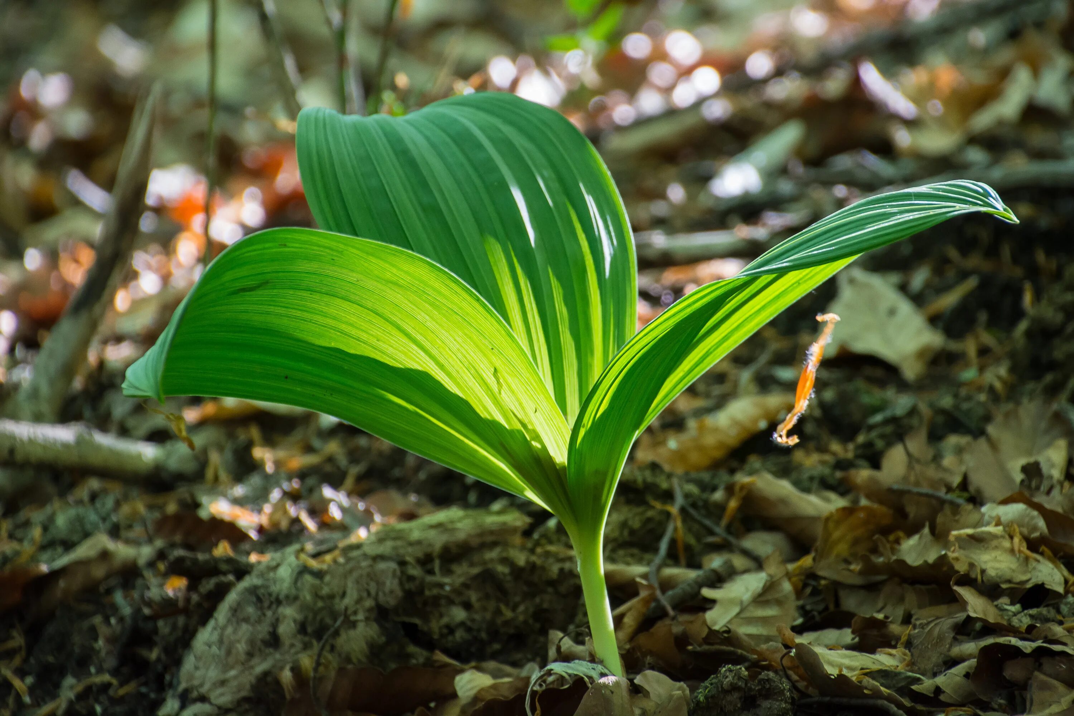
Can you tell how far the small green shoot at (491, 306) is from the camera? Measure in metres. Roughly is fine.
It's roughly 0.24 m from the lens.
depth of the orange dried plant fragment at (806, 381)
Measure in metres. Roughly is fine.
About 0.26 m from the camera.
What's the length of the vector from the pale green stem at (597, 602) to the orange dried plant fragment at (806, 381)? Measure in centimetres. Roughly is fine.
roughly 7 cm
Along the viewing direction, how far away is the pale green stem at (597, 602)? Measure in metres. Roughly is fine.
Close to 0.26 m.
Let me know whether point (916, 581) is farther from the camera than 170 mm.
yes
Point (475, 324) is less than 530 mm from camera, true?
yes
